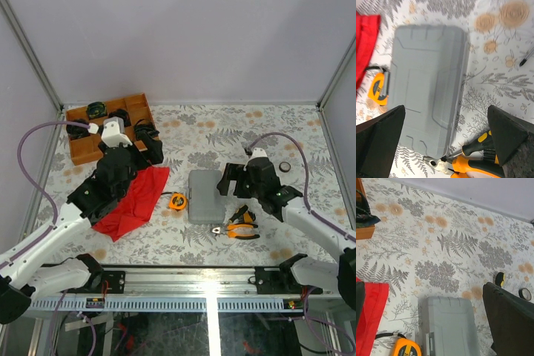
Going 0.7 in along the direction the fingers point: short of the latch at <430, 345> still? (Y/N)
Y
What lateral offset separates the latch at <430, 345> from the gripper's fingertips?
Right: 0.3 in
